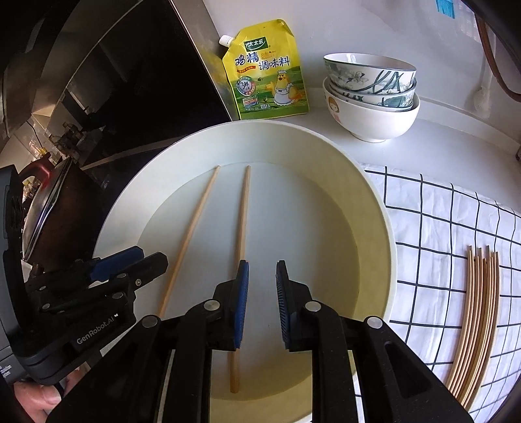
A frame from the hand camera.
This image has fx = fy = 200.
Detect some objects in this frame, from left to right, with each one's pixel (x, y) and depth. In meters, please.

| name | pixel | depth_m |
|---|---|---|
| wooden chopstick | [189, 234] | 0.208 |
| wooden chopstick | [234, 357] | 0.141 |
| yellow seasoning pouch | [261, 63] | 0.247 |
| white patterned bowl | [361, 73] | 0.138 |
| white patterned bowl | [366, 124] | 0.192 |
| white patterned bowl | [403, 102] | 0.148 |

